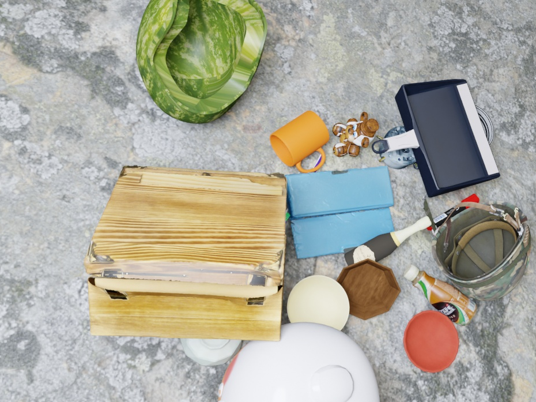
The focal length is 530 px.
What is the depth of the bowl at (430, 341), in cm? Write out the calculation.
Edges: (430, 310), (430, 372)
Real size ≈ 12.8 cm
Apparent size = 372 - 310 = 62 px
Depth = focal length × real size / apparent size = 530 × 12.8 / 62 = 109.4 cm
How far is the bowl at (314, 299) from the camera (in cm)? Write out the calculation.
Edges: (287, 302), (349, 303)
Real size ≈ 11.9 cm
Apparent size = √((349 - 287)² + (303 - 302)²) = 62 px
Depth = focal length × real size / apparent size = 530 × 11.9 / 62 = 101.7 cm
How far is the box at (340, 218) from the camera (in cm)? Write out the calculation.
Edges: (288, 211), (394, 201)
Real size ≈ 21.9 cm
Apparent size = √((394 - 288)² + (211 - 201)²) = 106 px
Depth = focal length × real size / apparent size = 530 × 21.9 / 106 = 109.5 cm
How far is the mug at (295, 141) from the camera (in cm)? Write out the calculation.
Edges: (280, 159), (327, 128)
Real size ≈ 11.6 cm
Apparent size = √((327 - 280)² + (159 - 128)²) = 56 px
Depth = focal length × real size / apparent size = 530 × 11.6 / 56 = 109.8 cm
